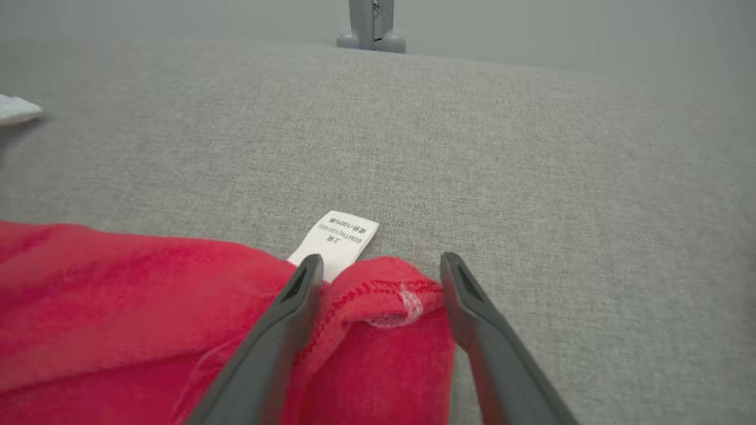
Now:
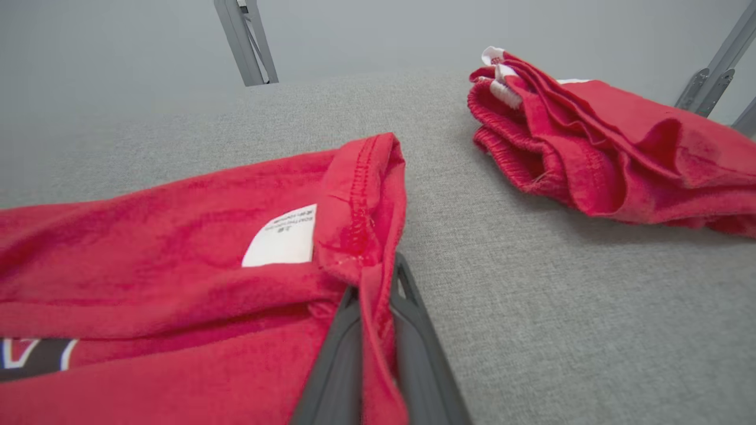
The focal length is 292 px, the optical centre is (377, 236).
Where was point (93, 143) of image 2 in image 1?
[172, 146]
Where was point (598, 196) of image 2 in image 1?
out of view
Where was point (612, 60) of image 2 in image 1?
out of view
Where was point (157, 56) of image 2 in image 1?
out of view
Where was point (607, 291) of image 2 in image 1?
out of view
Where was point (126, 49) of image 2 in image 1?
out of view
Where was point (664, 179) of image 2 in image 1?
out of view
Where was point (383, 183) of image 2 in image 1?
moved
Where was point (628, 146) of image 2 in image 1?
out of view
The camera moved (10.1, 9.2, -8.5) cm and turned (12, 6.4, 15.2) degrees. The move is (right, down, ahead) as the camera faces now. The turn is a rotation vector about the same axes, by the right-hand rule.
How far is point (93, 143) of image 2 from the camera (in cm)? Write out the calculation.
Match in image 1: (172, 146)
Lens distortion: too large to triangulate
Depth by eye ≈ 23.1 cm
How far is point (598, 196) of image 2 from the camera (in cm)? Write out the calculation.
Match in image 1: out of view, so can't triangulate
Depth by eye ≈ 13.6 cm
